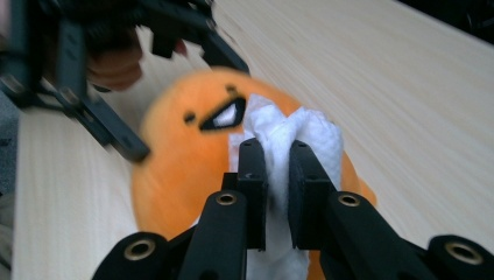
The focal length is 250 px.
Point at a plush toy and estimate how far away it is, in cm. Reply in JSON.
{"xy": [195, 118], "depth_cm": 11.4}
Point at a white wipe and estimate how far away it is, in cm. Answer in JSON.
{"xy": [282, 263], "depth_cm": 8.5}
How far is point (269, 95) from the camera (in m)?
0.130
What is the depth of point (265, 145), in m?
0.096
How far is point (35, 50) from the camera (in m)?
0.138
